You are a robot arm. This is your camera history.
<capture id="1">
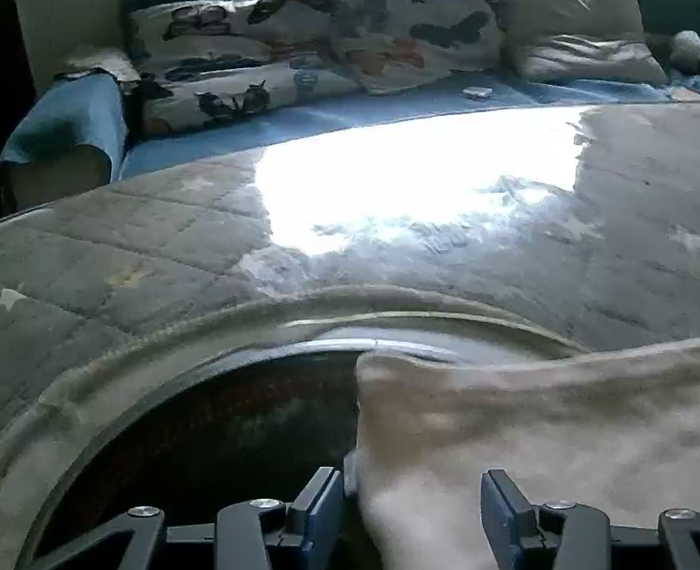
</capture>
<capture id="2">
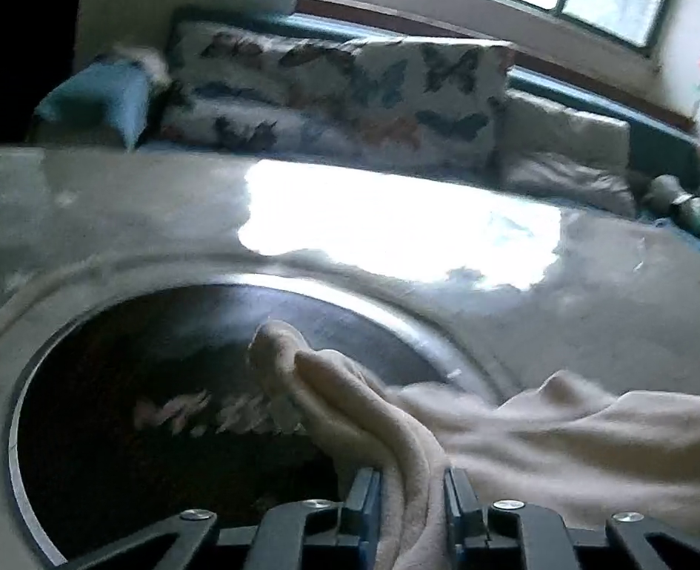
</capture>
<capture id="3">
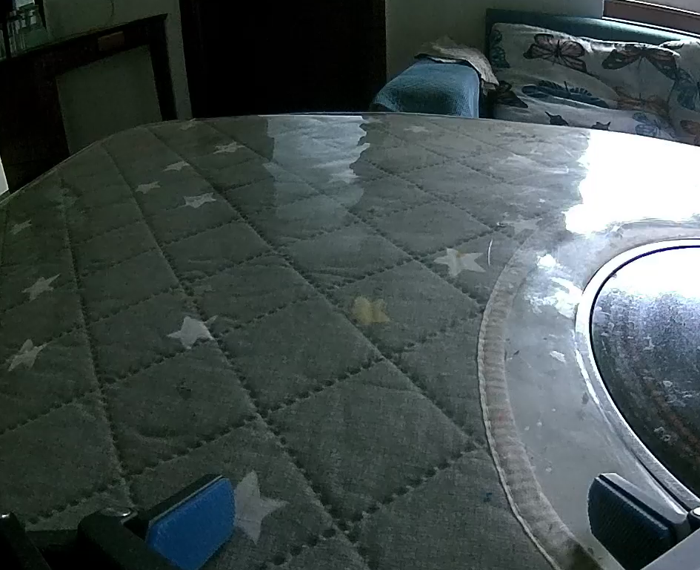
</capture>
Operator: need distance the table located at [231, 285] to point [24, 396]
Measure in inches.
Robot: 4.6 inches
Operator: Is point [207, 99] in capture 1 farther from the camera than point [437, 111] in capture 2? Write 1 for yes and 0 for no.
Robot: 0
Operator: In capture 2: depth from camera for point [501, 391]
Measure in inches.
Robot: 12.1 inches
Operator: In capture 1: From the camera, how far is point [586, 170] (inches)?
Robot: 14.0 inches
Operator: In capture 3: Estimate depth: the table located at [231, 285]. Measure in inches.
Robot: 11.0 inches
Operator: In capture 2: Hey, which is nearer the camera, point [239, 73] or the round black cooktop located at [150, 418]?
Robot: the round black cooktop located at [150, 418]
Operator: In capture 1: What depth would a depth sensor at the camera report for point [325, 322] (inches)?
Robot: 9.8 inches
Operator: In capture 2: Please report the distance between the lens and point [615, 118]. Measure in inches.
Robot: 84.5 inches
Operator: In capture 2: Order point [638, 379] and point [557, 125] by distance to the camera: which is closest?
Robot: point [638, 379]
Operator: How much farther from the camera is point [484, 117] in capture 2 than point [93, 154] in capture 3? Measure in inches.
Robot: 52.3 inches
